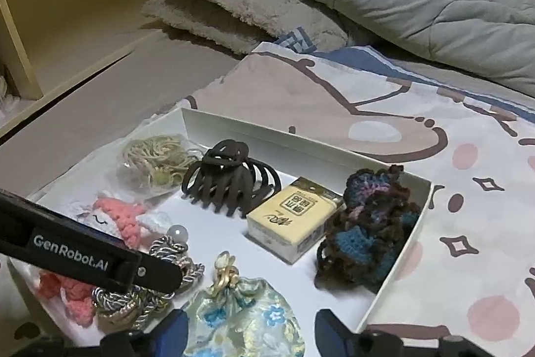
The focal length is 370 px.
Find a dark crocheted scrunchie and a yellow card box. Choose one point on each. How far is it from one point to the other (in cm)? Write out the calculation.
Dark crocheted scrunchie: pixel (367, 228), depth ≈ 25.3 cm
Yellow card box: pixel (292, 218), depth ≈ 30.1 cm
Gap across the image ≈ 5.0 cm
Depth gap = 30.1 − 25.3 = 4.8 cm
Distance = √(gap across the image² + depth gap²) = √(5.0² + 4.8²) = 6.9 cm
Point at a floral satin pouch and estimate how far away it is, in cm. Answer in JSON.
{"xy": [240, 347], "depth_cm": 22.3}
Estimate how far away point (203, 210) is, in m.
0.362
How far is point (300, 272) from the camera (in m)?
0.293
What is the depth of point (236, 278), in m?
0.252
